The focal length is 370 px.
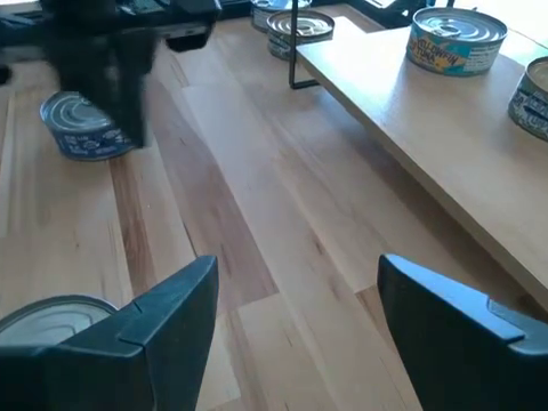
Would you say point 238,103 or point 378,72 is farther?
point 238,103

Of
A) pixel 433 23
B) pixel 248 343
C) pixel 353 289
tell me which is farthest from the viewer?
pixel 433 23

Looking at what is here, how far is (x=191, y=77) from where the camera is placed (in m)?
0.429

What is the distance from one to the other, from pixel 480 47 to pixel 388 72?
0.259 feet

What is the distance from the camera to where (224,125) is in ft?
1.194

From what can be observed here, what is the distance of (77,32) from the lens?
23.4 cm

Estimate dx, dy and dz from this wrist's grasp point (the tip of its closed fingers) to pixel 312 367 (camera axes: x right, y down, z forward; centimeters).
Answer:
(1.2, 7.1, 9.7)

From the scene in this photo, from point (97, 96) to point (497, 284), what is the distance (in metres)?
0.295

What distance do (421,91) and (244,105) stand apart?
6.79 inches

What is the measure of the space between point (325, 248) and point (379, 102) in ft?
0.460

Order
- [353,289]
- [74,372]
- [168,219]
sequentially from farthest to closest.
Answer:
1. [168,219]
2. [353,289]
3. [74,372]

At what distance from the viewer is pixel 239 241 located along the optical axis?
265 millimetres

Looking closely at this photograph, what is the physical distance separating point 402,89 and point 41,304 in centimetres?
31.6

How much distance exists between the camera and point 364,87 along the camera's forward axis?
1.093 ft

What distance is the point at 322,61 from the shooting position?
1.201 feet

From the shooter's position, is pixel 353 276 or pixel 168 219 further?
pixel 168 219

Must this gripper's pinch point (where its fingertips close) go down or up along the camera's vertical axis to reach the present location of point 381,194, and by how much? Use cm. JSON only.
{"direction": "up", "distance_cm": 2.8}

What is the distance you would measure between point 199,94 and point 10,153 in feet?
0.618

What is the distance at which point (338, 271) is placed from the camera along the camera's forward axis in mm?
250

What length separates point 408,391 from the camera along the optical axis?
0.199 metres

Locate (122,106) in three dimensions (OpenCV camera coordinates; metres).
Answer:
(-0.104, -0.068, 0.253)

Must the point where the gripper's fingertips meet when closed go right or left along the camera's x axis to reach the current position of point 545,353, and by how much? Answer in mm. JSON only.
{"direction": "right", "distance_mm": 31}

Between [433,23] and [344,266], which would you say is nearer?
[344,266]

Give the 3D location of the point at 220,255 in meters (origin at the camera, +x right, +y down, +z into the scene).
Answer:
(-0.037, 0.034, 0.257)

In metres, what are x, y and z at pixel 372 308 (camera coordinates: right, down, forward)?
(0.062, 0.065, 0.232)

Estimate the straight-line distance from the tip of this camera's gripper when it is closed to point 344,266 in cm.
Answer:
15.1

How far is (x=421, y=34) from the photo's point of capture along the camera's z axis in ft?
1.133
